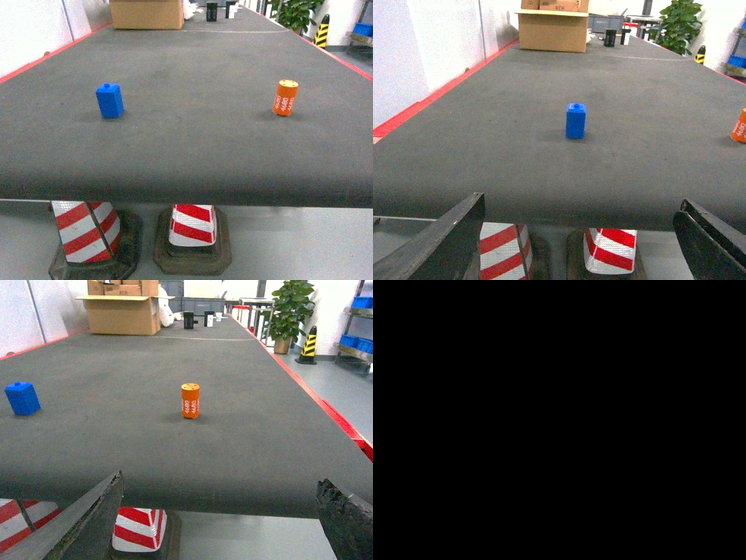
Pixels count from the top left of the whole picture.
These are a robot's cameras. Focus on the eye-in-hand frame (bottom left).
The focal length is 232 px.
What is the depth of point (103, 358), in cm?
111.3
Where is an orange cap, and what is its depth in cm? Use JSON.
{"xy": [190, 400], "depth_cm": 57.4}
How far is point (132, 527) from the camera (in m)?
0.98
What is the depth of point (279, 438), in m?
0.53
